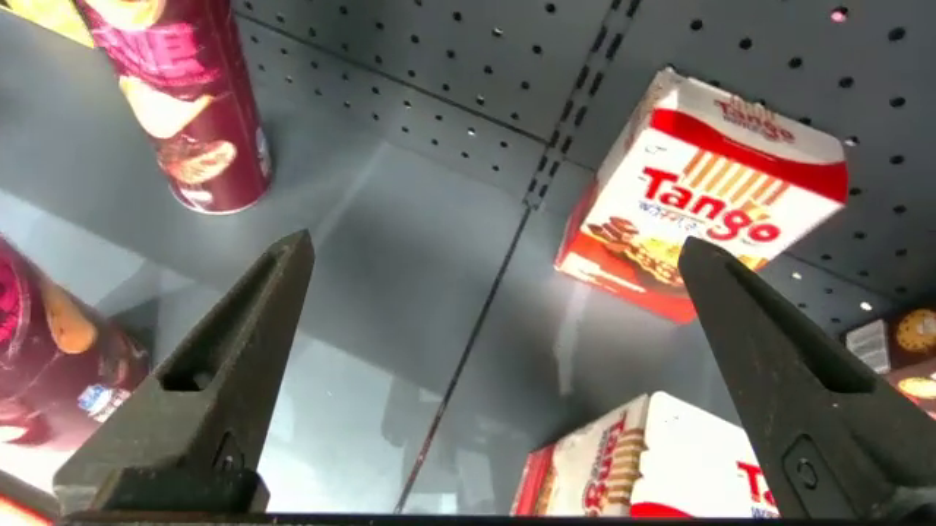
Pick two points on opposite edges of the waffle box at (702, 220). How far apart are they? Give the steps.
True span ~ 15.4 cm
Opposite edges: (661, 315), (754, 104)
Apparent span = sqrt((754 - 661)**2 + (315 - 104)**2) = 231 px
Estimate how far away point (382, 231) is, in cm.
35.1
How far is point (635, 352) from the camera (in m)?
0.335
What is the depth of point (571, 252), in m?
0.340
